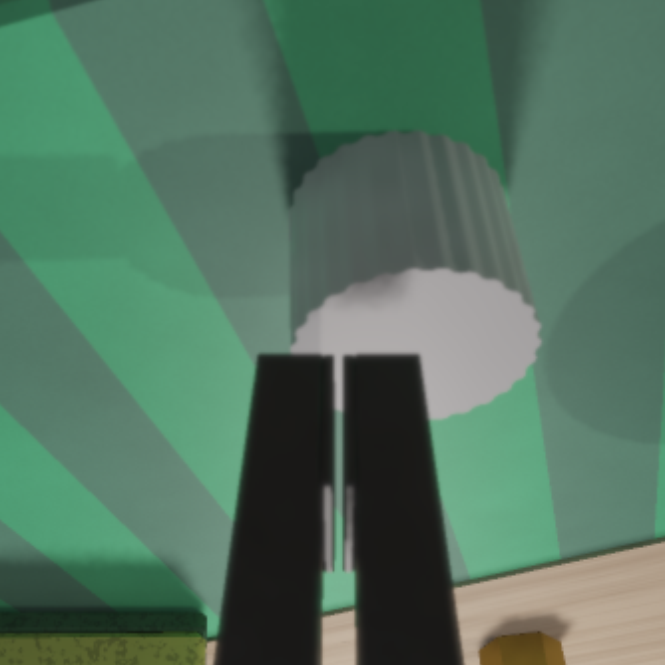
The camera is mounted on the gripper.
Q1. By how much should the gripper move forward to bring its tips level with the cap at (413,267) (m)? Format: JSON
A1. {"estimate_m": 0.011}

Q2. By how much should the gripper move forward to bring its tips level with the nut at (522,662) (m)? Format: JSON
A2. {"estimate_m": 0.037}

Q3. Checking alignment with the nut at (522,662): does the arm go left or right? Format: JSON
A3. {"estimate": "right"}

Q4. If I wanted my jaws lined up with the cap at (413,267), how far would I slide sideways (m)? Format: JSON Count right as positive.
A4. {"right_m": 0.010}

